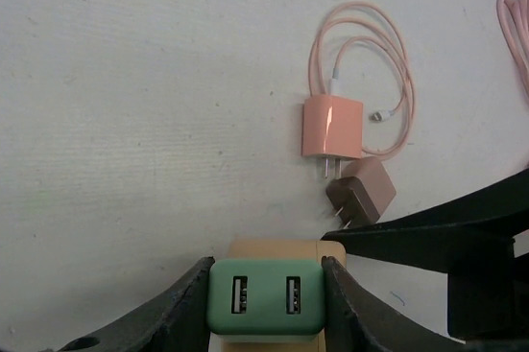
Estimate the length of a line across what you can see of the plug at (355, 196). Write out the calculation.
Real span ≈ 4.9 cm
Endpoints: (334, 208), (389, 178)
Span in the image = √((389 - 334)² + (208 - 178)²) = 63 px
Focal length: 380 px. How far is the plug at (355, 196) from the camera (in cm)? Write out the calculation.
Depth = focal length × real span / span in the image = 380 × 4.9 / 63 = 29.6 cm
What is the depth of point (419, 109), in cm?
36.8
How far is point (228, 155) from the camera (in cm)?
24.1
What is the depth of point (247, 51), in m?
0.254
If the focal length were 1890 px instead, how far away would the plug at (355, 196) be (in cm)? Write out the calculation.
Depth = focal length × real span / span in the image = 1890 × 4.9 / 63 = 147.0 cm
